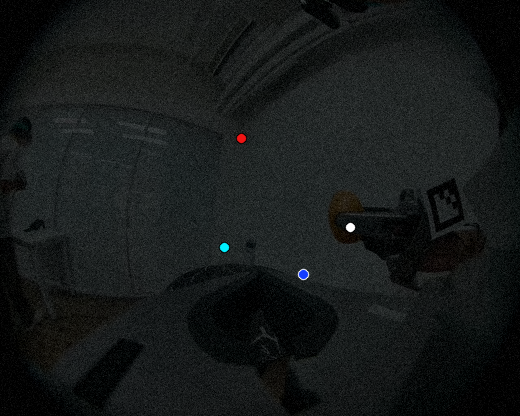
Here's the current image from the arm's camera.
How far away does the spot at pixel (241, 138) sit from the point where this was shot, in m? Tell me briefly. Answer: 1.792 m, roughly.
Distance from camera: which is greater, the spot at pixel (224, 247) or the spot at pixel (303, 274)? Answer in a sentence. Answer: The more distant is the spot at pixel (224, 247).
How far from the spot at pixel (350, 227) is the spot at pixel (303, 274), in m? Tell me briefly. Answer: Just about 0.859 m.
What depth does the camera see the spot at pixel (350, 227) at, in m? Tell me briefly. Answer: Approximately 0.140 m.
